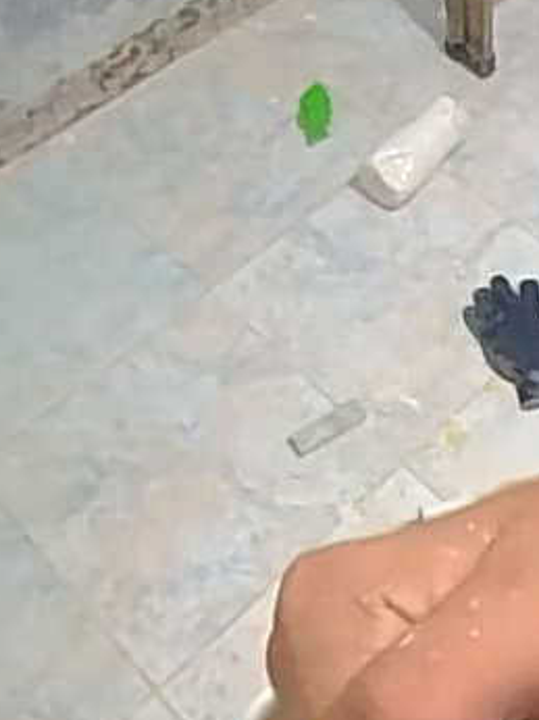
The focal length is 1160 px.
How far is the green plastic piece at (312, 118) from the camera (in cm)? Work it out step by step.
Edge pixels: (314, 82), (314, 145)
Physical span: about 10.0 cm
Apparent span = 145 - 82 = 63 px
Distance = focal length * physical span / apparent span = 1160 * 10.0 / 63 = 184.1 cm
